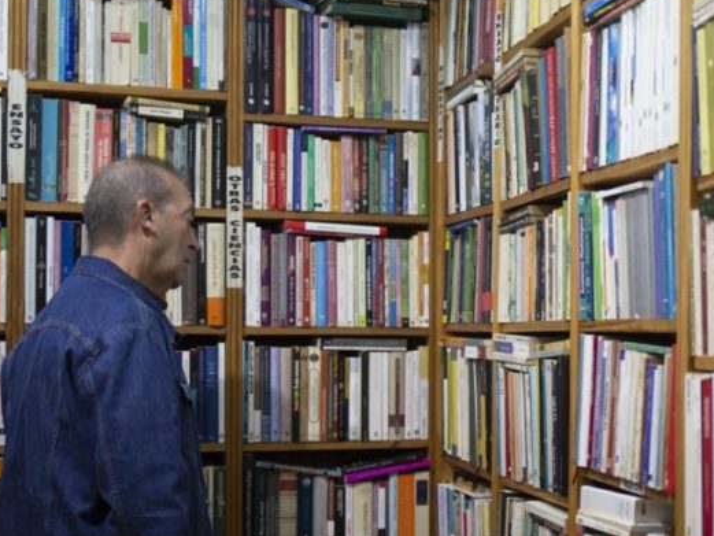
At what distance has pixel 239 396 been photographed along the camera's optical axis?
318 cm

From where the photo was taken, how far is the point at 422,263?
10.9ft

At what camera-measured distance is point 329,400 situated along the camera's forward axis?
3244 millimetres

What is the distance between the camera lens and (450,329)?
319cm

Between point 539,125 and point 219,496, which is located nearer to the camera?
point 539,125

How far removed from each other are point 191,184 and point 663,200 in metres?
1.71

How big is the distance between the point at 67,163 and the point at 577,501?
176 cm

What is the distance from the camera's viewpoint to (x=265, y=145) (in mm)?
3251

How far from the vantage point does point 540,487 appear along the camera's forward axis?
7.80ft

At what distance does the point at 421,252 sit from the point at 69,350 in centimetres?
142

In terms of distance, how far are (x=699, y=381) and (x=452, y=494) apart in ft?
4.78

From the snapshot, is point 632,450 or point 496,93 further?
point 496,93

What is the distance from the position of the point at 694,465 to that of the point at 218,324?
1778 mm

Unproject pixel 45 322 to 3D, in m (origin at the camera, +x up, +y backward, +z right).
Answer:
(-0.11, -2.23, -0.61)

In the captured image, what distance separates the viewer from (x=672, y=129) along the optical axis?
182cm

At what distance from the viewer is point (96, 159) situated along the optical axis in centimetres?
318

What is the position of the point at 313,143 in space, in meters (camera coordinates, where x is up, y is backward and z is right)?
(0.37, -3.30, -0.13)

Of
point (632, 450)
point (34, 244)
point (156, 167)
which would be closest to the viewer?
point (632, 450)

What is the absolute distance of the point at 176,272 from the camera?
2.43 metres

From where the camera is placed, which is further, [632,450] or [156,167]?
[156,167]

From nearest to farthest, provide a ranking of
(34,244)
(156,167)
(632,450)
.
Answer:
(632,450)
(156,167)
(34,244)

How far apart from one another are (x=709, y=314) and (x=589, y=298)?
0.49 m

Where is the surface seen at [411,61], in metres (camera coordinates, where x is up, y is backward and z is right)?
(0.63, -3.37, 0.17)
